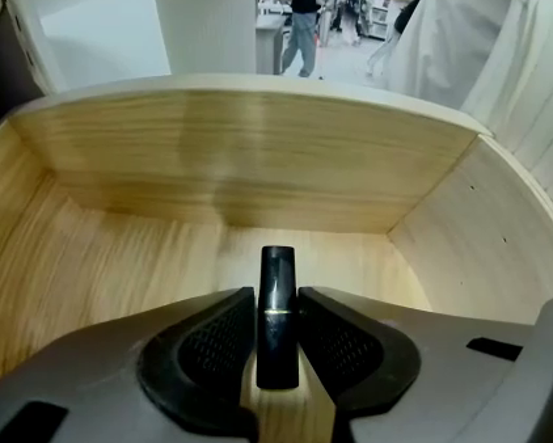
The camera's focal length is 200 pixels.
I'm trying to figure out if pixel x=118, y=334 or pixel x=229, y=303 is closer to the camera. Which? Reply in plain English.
Should be pixel x=118, y=334.
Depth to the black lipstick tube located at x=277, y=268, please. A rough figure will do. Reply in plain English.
About 11 cm.
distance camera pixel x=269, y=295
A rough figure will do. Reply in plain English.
10 cm.
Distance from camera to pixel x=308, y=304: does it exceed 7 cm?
yes
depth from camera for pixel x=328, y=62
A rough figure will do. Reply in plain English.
Approximately 186 cm.
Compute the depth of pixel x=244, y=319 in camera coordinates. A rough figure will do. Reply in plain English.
Roughly 10 cm from the viewpoint.
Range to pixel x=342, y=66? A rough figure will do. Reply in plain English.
Roughly 183 cm.
